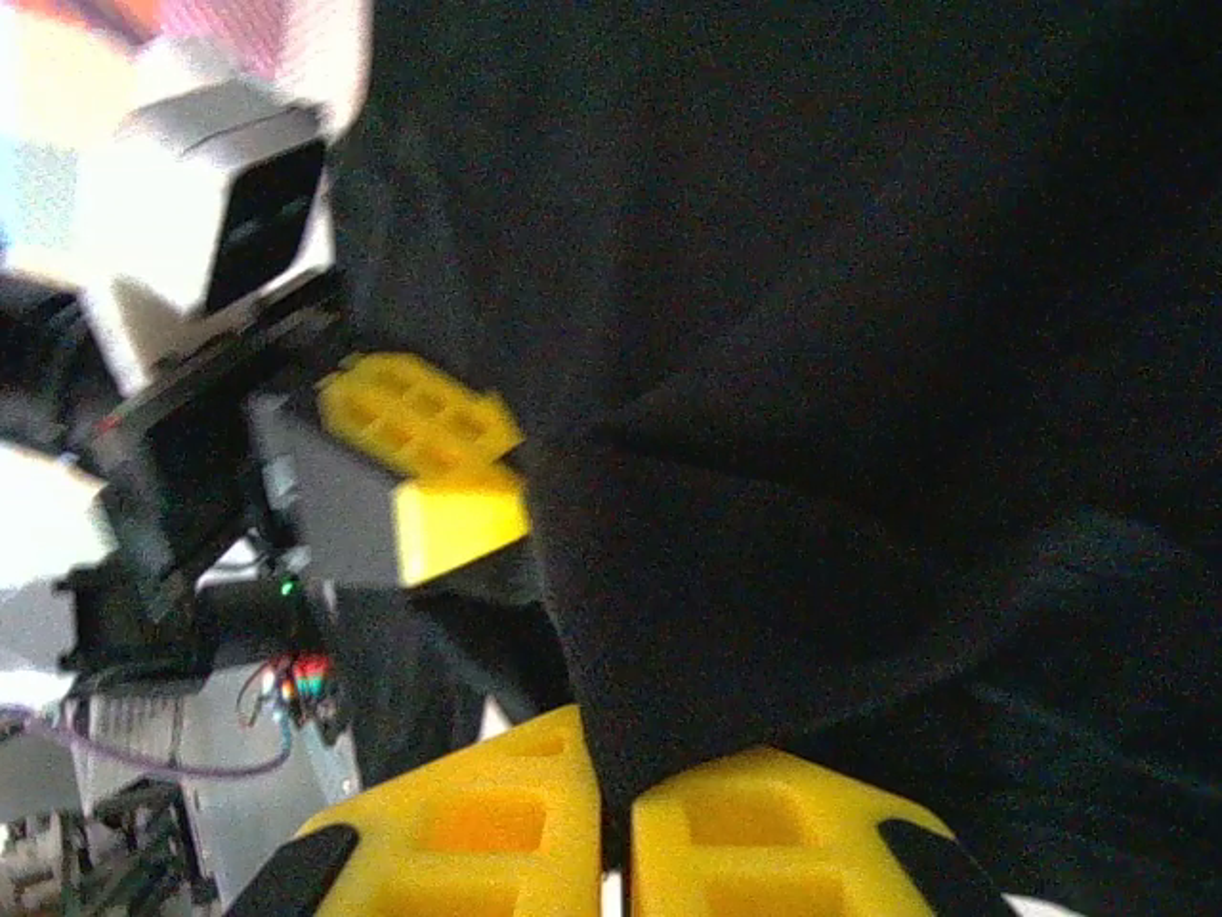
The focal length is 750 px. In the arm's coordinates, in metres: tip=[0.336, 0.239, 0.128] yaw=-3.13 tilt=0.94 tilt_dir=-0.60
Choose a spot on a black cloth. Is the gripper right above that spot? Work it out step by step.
Black cloth: at (833, 291)
Spot straight below the gripper: (945, 637)
Error right in the picture ≈ -0.031 m
Error up in the picture ≈ 0.079 m
Picture right, in the arm's axes = (cos(yaw), sin(yaw)) = (cos(-3.13), sin(-3.13)) = (-1.000, -0.012)
Picture up, in the arm's axes = (-sin(yaw), cos(yaw)) = (0.012, -1.000)
Move = error right · picture right + error up · picture up = -0.031 · (-1.000, -0.012) + 0.079 · (0.012, -1.000) = (0.032, -0.079) m
Target = tip + move = (0.336, 0.239) + (0.032, -0.079) = (0.368, 0.160) m
Distance to move = √(0.032² + (-0.079)²) = 0.085 m
Lined up (within 0.02 m)? 0.085 ≥ 0.02, so no
